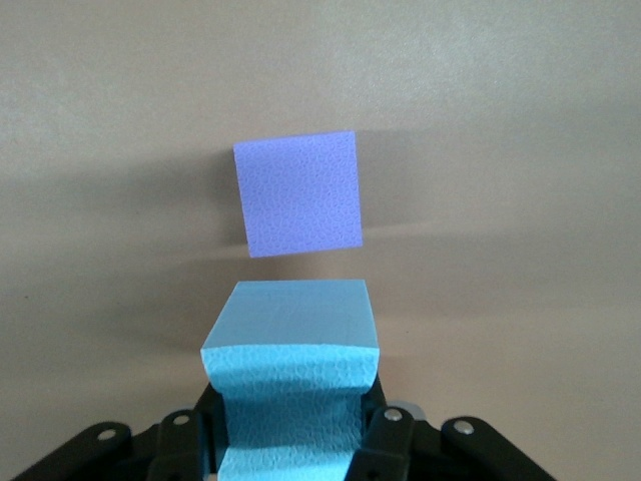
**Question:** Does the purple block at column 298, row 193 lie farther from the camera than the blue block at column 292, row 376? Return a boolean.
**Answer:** true

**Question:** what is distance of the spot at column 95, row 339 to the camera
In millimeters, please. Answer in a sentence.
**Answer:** In camera coordinates, the spot at column 95, row 339 has a depth of 277mm.

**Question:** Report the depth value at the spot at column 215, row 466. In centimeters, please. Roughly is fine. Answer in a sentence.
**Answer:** Along the camera's viewing axis, the spot at column 215, row 466 is 12cm out.

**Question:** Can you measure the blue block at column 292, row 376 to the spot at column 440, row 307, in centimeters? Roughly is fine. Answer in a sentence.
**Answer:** Measured point to point, the blue block at column 292, row 376 and the spot at column 440, row 307 are 18cm apart.

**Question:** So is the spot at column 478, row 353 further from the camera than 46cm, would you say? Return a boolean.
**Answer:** false

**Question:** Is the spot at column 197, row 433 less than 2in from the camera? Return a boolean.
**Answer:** false

